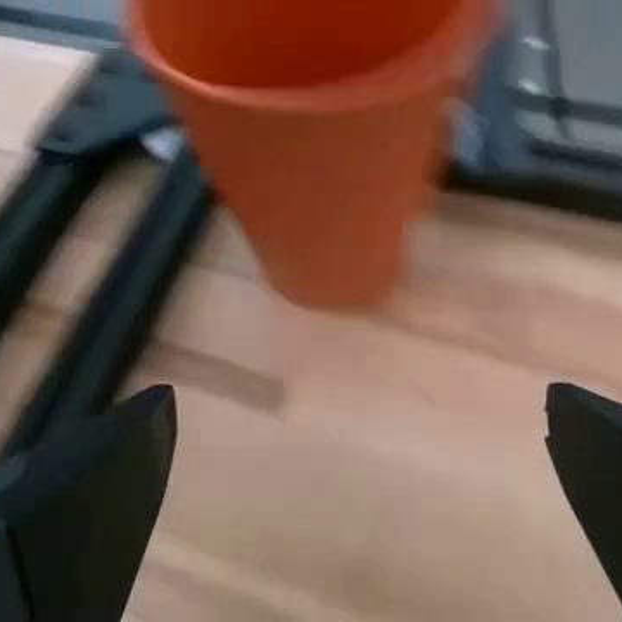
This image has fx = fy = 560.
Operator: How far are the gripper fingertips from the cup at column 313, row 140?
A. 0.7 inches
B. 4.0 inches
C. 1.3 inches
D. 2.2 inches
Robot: D
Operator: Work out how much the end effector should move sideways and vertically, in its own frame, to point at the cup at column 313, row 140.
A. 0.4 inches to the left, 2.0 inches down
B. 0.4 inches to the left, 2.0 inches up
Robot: B
